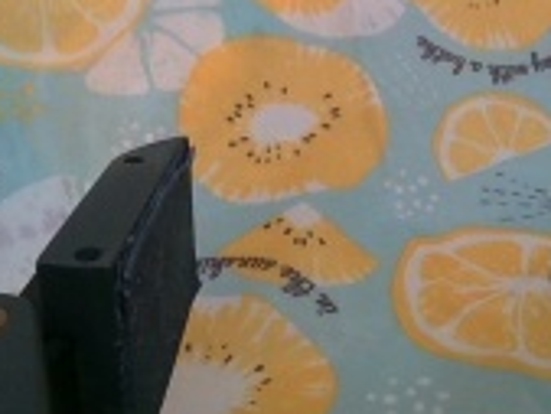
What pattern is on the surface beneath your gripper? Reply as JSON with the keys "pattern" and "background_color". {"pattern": "fruit slices", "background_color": "light blue-green"}
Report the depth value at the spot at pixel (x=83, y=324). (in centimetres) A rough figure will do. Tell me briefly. 7 cm from the camera.
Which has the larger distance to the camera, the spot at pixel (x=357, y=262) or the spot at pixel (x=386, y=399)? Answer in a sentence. I think the spot at pixel (x=357, y=262).
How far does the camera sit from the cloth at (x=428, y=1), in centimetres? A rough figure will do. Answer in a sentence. I'd say 18 cm.
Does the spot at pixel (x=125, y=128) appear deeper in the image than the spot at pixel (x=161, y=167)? yep
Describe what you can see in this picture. A dark gripper part reaches in from the left over a light blue-green surface printed with yellow-orange fruit slices and bits of cursive lettering.
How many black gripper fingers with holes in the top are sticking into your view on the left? Just one
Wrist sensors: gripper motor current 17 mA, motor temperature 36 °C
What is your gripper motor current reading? My gripper motor current reads 17 mA.
